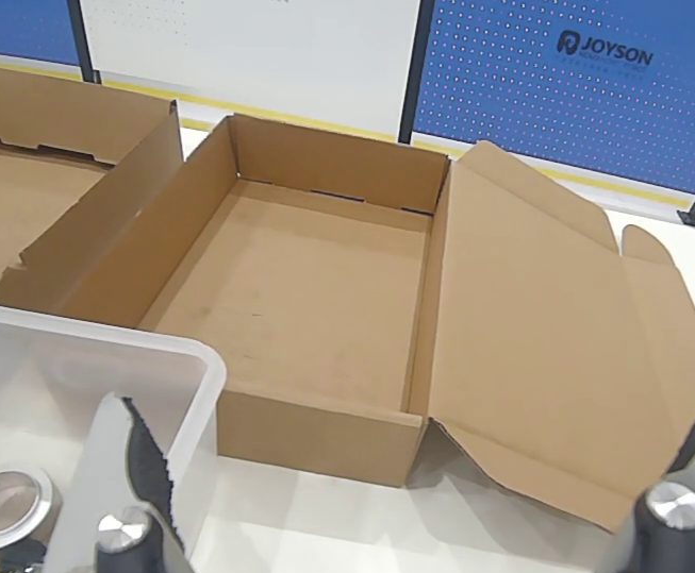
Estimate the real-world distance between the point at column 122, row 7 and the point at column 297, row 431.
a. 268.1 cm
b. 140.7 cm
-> a
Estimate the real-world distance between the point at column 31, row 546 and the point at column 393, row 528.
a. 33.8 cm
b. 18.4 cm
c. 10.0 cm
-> b
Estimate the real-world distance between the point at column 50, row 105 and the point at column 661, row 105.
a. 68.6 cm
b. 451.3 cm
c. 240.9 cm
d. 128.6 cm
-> c
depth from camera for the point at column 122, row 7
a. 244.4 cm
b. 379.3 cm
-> a
